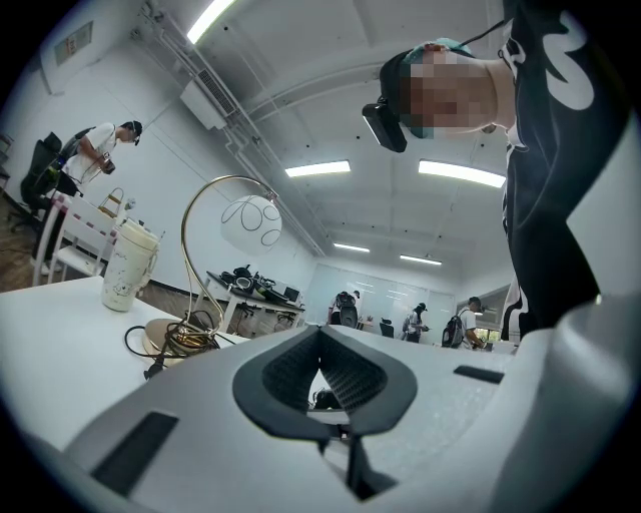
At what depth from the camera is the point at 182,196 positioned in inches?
76.90

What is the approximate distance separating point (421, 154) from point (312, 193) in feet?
9.455

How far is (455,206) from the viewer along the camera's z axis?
260.7cm

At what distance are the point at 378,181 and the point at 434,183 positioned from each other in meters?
1.169

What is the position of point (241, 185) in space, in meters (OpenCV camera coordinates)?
(-1.683, -1.497, 2.936)

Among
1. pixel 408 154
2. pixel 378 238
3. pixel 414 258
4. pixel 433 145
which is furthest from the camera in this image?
pixel 378 238

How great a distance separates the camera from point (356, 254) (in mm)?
5757

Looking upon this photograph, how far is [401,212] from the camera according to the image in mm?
3593

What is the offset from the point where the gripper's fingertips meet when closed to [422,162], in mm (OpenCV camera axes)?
(1243, -1156, 1334)

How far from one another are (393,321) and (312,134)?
5.463 m

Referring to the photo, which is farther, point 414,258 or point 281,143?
point 414,258

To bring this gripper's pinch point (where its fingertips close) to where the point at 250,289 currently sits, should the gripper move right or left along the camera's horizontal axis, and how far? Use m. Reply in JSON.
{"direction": "left", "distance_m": 0.731}

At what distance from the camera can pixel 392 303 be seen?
4594 millimetres

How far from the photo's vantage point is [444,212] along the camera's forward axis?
9.620 feet

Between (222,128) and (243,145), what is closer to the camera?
(222,128)

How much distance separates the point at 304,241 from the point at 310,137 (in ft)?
12.152

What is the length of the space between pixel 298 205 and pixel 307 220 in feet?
2.389

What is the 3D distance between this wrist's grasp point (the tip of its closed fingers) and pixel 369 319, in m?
5.182

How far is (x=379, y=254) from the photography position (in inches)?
212.77

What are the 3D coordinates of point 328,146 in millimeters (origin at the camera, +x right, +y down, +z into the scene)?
(184, -2089, 2567)

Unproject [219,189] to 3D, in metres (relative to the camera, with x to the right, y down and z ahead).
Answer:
(-1.946, -1.265, 2.530)

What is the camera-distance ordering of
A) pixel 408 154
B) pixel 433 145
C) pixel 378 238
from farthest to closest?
pixel 378 238 → pixel 408 154 → pixel 433 145

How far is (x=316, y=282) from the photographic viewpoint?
5.945m

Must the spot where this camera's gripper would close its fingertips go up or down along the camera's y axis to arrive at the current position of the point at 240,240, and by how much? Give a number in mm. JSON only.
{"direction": "up", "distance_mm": 78}

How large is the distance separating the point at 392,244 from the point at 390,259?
569mm

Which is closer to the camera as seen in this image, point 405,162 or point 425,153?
point 425,153

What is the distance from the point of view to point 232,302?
1.200 meters
